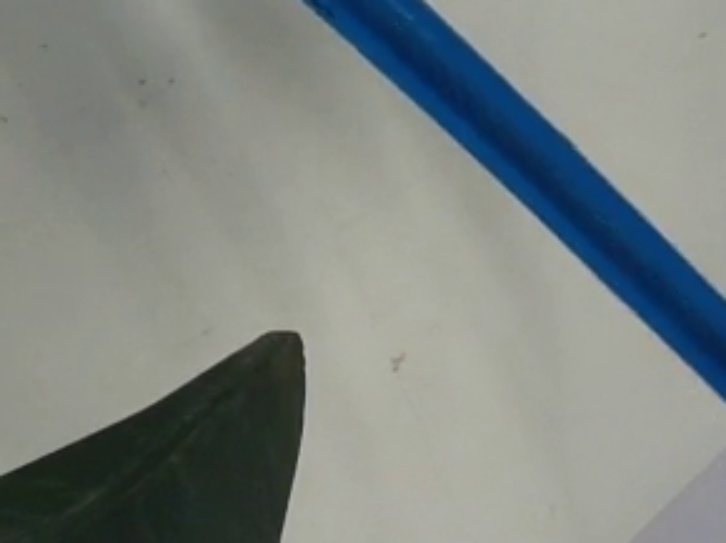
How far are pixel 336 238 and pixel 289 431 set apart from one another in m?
0.120

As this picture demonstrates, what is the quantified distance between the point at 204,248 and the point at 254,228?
1.3cm

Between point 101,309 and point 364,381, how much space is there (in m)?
0.108

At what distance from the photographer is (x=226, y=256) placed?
0.240m

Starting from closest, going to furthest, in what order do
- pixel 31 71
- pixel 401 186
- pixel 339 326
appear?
pixel 31 71
pixel 401 186
pixel 339 326

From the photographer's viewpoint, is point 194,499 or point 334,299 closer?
point 194,499

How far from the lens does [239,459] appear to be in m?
0.122

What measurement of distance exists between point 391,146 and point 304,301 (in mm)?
49

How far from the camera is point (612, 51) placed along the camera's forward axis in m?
0.285

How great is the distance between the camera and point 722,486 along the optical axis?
27.29 inches

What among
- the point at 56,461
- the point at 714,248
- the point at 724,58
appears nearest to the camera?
the point at 56,461

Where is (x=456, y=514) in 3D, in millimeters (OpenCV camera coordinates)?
(42, 106, 433)

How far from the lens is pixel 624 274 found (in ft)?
0.429

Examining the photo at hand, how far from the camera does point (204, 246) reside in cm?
23.4

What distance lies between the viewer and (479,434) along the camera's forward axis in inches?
15.54

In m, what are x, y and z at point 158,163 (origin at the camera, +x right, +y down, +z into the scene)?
(-0.041, -0.022, 0.210)

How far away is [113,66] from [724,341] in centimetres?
12.2

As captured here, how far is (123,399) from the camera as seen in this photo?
25.0 cm

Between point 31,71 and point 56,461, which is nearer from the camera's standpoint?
point 56,461

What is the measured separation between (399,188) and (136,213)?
7.5cm

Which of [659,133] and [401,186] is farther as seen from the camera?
[659,133]

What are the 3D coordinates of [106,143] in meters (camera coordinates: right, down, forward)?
(-0.049, -0.025, 0.200)

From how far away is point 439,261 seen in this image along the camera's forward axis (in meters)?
0.299
